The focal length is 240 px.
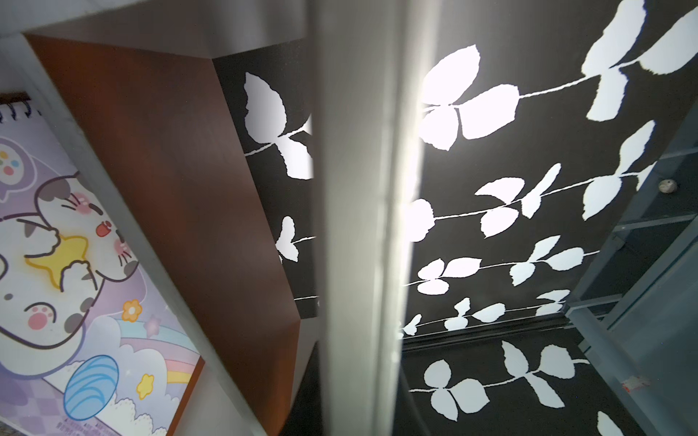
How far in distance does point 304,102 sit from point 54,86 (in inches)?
11.17

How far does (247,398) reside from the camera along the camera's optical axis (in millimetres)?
181

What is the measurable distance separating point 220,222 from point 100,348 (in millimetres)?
143

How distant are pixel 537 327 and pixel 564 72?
0.707m

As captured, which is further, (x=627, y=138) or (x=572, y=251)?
(x=572, y=251)

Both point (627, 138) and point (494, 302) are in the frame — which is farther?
point (494, 302)

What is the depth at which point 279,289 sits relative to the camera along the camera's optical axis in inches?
11.10

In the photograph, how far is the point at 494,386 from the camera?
0.667 m

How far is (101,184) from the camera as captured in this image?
0.105m

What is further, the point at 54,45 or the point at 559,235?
the point at 559,235

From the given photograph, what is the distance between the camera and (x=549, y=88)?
1.190 feet

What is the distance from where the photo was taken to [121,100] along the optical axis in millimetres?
117

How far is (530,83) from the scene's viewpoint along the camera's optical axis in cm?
35.6

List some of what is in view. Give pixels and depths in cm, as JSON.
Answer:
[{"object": "cartoon-cat notebook", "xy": [56, 264], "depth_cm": 17.9}]

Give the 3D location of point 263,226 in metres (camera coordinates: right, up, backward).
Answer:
(-0.087, -0.015, -0.266)

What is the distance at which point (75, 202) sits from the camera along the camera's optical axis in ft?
0.649

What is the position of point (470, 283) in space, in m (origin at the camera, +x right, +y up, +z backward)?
(0.329, -0.173, -0.630)

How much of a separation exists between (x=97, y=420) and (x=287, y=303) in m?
0.171
